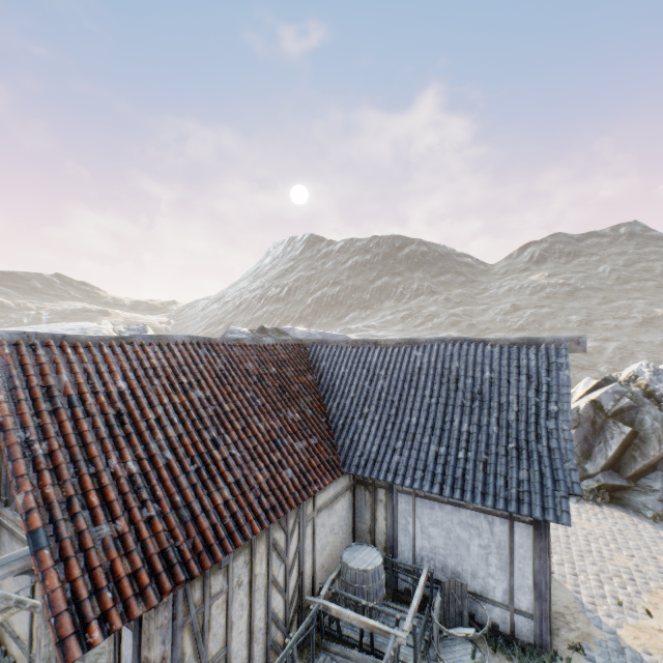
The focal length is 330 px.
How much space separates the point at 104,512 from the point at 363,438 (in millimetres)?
5327

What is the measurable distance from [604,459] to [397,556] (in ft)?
34.5

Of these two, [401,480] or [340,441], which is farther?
[340,441]

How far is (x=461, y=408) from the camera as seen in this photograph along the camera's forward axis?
7.54 m

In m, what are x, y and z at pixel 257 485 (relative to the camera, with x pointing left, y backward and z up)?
(1.31, -5.85, -2.72)

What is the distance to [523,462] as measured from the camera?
632 centimetres

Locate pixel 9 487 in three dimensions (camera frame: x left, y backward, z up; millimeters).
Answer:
(5443, -5609, -2638)

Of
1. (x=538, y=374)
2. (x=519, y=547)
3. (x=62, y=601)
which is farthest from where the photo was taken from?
(x=538, y=374)

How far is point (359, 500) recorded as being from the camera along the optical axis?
27.6ft

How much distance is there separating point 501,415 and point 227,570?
589 centimetres

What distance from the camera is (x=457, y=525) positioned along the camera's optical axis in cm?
721

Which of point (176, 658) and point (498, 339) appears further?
point (498, 339)

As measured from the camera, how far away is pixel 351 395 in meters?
9.05

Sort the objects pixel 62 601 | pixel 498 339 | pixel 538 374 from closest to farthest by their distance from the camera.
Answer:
pixel 62 601 < pixel 538 374 < pixel 498 339

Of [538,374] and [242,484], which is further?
[538,374]

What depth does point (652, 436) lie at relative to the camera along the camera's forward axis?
12.3 meters

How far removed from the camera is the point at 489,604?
6844mm

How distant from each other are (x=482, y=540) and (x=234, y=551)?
16.8 feet

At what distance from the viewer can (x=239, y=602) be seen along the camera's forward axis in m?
5.06

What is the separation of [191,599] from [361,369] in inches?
249

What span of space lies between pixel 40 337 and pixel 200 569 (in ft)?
14.0

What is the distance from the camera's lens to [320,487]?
6.75m

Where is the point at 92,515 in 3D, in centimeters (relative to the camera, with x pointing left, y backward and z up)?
(288, -400, -222)
